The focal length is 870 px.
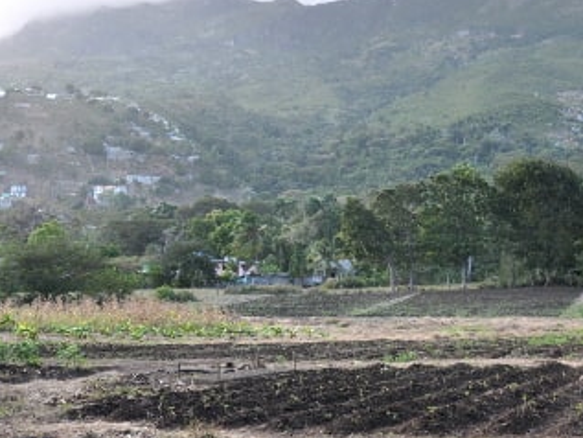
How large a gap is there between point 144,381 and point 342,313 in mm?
27167

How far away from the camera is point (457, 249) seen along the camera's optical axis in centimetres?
6018

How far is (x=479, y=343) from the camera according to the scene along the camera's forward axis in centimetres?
2593

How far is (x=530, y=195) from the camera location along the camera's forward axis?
57.9m

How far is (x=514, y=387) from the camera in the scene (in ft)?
49.3

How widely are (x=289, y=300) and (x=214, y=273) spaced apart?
78.5ft

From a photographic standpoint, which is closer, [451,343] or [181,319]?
[451,343]

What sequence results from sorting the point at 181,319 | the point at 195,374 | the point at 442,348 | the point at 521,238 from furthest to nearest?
the point at 521,238, the point at 181,319, the point at 442,348, the point at 195,374

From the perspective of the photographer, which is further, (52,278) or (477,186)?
(477,186)

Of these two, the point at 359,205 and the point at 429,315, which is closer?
the point at 429,315

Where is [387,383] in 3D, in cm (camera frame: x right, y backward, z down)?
(184, -1657, 316)

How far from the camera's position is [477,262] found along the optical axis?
6571cm

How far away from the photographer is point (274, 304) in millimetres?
50779

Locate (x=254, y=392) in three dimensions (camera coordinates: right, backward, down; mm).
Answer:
(-661, -15630, 3138)

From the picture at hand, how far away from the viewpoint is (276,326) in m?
34.1

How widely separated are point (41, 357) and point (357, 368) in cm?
958

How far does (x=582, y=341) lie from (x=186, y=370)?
12.3 m

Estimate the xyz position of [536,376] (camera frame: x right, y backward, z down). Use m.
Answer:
(4.79, -16.84, 3.08)

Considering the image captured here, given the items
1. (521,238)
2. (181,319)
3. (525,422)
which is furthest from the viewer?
(521,238)

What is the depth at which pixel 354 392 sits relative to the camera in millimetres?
15272

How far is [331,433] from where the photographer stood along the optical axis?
12.0 m

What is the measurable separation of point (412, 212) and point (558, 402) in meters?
48.4

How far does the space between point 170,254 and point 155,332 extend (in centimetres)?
4434
